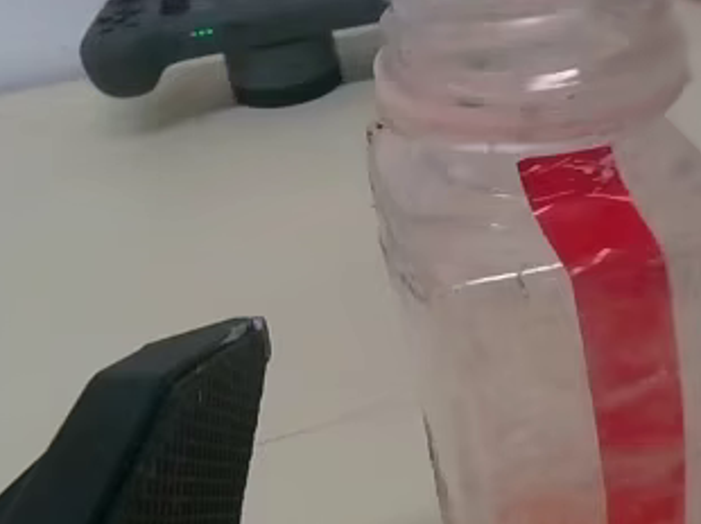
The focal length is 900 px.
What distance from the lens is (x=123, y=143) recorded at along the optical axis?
518mm

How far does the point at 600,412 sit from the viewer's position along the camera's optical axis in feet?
0.368

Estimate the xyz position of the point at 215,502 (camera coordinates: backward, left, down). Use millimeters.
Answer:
(-86, 12, 22)

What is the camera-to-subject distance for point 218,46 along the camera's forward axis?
19.96 inches

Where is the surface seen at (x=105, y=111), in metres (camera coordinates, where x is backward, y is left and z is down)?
(-0.564, 0.145, -0.091)

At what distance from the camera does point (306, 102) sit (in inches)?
20.51

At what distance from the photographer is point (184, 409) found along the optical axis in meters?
0.079

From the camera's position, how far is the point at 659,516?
122 mm

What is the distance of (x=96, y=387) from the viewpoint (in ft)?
0.269

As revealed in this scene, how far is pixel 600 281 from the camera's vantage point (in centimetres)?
10.6

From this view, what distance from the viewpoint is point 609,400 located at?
0.111 metres

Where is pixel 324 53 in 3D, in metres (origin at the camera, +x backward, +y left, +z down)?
(-0.521, 0.014, -0.120)
